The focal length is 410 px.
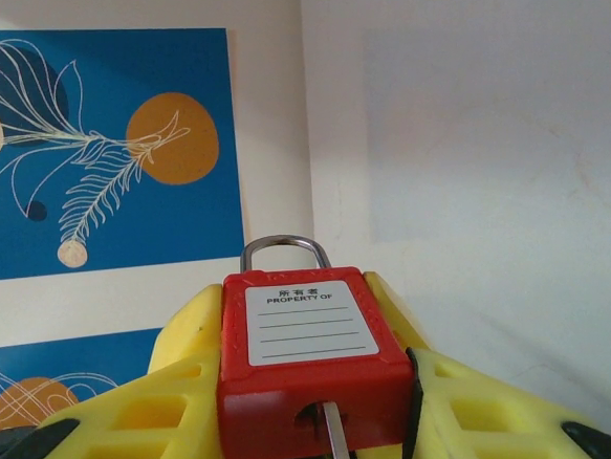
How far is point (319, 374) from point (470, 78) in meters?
0.208

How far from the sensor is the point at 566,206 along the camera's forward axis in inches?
6.60

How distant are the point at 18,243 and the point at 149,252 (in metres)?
0.220

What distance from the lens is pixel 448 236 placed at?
0.882 ft

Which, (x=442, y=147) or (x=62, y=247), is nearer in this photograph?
(x=442, y=147)

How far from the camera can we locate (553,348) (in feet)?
0.596

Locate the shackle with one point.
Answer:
(284, 250)

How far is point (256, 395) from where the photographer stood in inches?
2.88

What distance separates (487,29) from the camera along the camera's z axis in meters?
0.208

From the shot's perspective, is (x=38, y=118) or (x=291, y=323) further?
(x=38, y=118)

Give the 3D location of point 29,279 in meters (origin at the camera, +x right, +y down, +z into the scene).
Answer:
(-0.490, 0.089, 0.736)

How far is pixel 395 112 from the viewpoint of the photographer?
1.101 feet

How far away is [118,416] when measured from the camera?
0.067 m

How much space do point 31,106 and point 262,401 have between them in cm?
80.2

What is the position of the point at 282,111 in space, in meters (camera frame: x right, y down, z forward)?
(-0.042, -0.215, 0.752)

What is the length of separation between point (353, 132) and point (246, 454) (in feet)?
1.343

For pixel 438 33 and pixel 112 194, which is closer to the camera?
pixel 438 33

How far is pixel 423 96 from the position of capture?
283 millimetres
